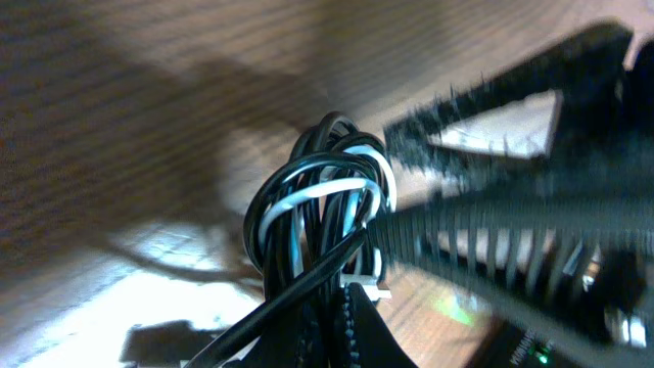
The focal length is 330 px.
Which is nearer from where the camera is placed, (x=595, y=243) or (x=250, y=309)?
(x=595, y=243)

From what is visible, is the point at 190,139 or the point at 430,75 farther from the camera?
the point at 430,75

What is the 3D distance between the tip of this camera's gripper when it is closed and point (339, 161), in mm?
42

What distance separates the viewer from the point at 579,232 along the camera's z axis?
0.067 m

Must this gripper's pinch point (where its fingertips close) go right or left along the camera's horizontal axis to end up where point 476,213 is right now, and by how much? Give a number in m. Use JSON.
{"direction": "right", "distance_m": 0.035}

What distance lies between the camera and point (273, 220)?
0.095 m

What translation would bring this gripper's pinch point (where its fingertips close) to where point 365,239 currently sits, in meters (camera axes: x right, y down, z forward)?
(0.012, -0.017, 0.005)

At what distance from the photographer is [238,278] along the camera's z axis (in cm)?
13.1

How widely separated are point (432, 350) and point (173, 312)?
0.616 feet

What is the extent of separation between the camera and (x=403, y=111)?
0.178m

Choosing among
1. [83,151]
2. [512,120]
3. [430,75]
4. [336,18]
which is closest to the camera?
[83,151]

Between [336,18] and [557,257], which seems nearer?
[557,257]

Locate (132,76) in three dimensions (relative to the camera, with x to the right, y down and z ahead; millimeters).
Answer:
(-59, -33, 99)

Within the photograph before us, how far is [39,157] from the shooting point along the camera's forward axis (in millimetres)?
88

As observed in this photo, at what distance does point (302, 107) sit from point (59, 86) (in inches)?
3.12

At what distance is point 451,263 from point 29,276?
11.6 cm

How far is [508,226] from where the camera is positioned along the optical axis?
7.4 centimetres

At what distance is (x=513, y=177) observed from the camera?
71 millimetres

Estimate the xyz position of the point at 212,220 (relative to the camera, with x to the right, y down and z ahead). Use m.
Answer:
(-0.043, 0.013, 0.121)

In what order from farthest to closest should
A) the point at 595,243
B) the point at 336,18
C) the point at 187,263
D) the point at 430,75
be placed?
1. the point at 430,75
2. the point at 336,18
3. the point at 187,263
4. the point at 595,243

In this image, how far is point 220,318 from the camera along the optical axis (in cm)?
12.9

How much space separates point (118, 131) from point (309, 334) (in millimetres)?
81

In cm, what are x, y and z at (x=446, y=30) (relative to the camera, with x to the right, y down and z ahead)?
(6.7, -8.9, 19.0)

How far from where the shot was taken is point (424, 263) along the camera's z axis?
9.3cm

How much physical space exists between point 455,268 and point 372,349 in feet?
0.134

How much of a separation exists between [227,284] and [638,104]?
13.9 cm

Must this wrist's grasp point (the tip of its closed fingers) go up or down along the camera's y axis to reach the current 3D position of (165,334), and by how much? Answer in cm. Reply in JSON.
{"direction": "down", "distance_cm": 1.9}
